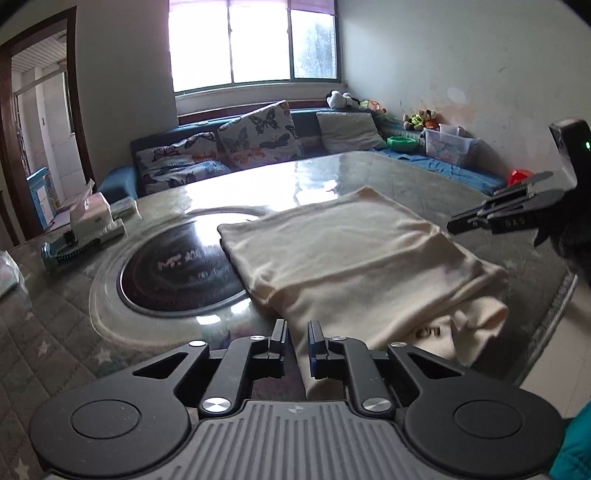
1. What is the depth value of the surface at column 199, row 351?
The z-distance from the camera to the surface at column 199, row 351 is 0.3 feet.
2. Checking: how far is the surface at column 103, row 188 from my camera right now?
The surface at column 103, row 188 has a depth from the camera of 3.8 feet.
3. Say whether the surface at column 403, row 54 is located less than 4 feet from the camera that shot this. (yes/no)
No.
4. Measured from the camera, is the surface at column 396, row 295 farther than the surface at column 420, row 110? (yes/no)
No.
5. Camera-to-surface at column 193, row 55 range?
The image puts the surface at column 193, row 55 at a depth of 6.7 feet.
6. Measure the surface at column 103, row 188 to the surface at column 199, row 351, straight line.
A straight line from the surface at column 103, row 188 to the surface at column 199, row 351 would be 5.0 feet long.
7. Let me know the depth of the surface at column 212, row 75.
Seen from the camera, the surface at column 212, row 75 lies at a depth of 7.4 feet.
